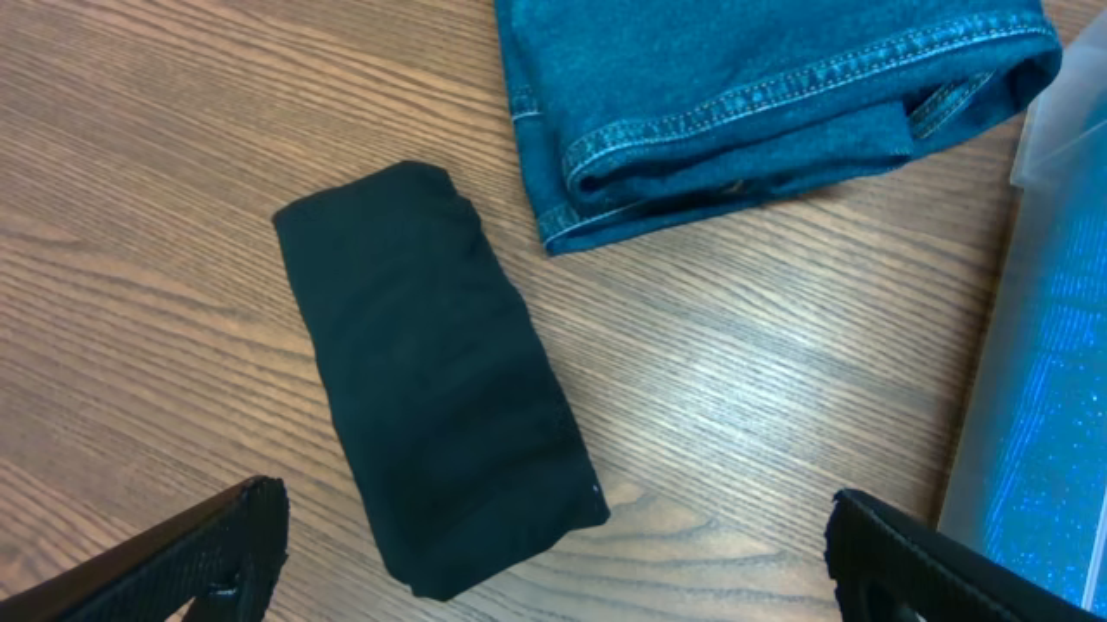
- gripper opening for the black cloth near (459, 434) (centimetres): 9.9
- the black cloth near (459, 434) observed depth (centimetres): 23.8
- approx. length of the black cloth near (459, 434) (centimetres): 18.6
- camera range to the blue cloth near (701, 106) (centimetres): 21.6
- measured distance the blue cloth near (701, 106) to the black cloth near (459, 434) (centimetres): 16.5
